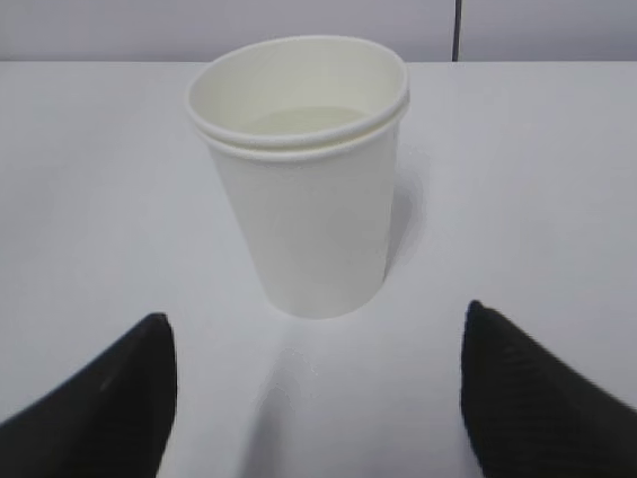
Please compute the straight-line distance between the spot at pixel column 324, row 191 and the spot at pixel column 366, row 294.
(a) 6.9 cm
(b) 24.1 cm
(c) 12.8 cm
(d) 3.7 cm
Answer:
a
Please compute the straight-line distance between the spot at pixel column 176, row 220 and the spot at pixel column 302, row 245.
(a) 5.8 cm
(b) 11.7 cm
Answer:
b
Please compute the straight-line distance between the spot at pixel column 160, row 327 and the spot at pixel column 511, row 81.
(a) 31.0 cm
(b) 18.1 cm
Answer:
a
Please report the distance between the lens and the spot at pixel column 324, row 191.
(a) 16.6 cm
(b) 10.3 cm
Answer:
a
